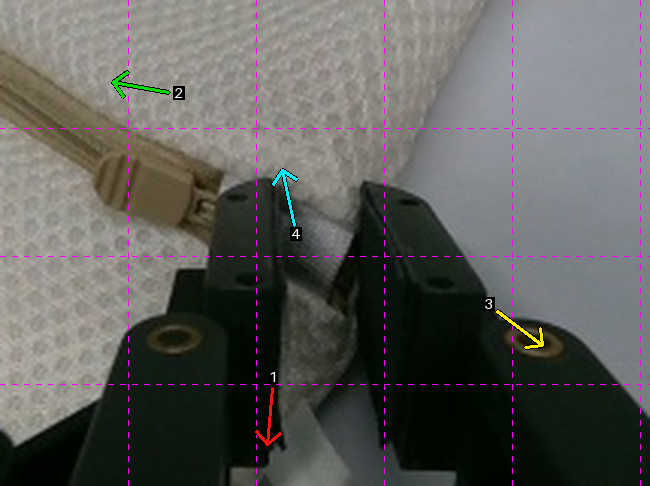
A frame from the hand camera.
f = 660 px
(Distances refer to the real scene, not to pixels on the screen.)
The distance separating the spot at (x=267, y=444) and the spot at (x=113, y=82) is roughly 0.07 metres.
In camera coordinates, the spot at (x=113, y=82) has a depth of 0.11 metres.
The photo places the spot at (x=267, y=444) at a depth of 0.08 metres.
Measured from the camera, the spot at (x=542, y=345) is 0.07 metres away.
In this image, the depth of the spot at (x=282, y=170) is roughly 0.10 metres.
